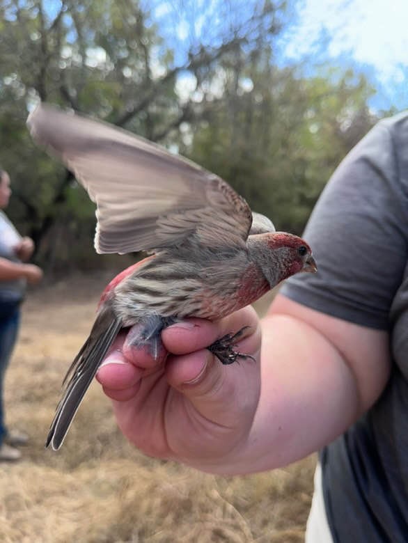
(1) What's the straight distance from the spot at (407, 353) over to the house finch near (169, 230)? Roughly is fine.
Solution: The distance is about 113 mm.
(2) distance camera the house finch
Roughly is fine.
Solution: Depth: 286 mm.
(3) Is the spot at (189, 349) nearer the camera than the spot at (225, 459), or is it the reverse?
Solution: It looks like the spot at (189, 349) is nearer.
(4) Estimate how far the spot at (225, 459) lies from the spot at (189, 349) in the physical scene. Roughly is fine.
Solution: approx 67 mm
